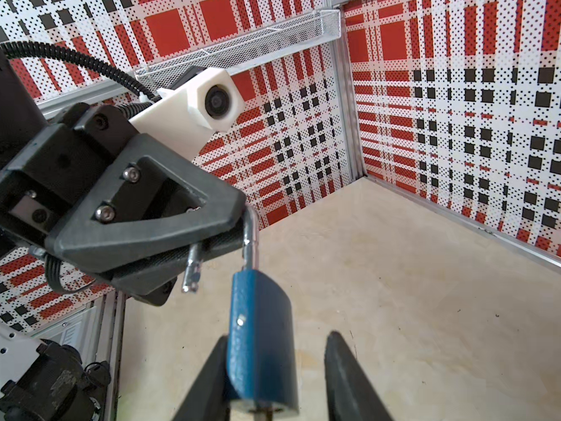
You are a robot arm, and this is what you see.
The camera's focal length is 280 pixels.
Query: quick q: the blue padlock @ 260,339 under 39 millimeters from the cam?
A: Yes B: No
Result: B
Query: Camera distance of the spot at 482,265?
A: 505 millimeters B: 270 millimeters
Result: A
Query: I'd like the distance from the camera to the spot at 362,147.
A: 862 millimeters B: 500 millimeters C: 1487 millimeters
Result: A
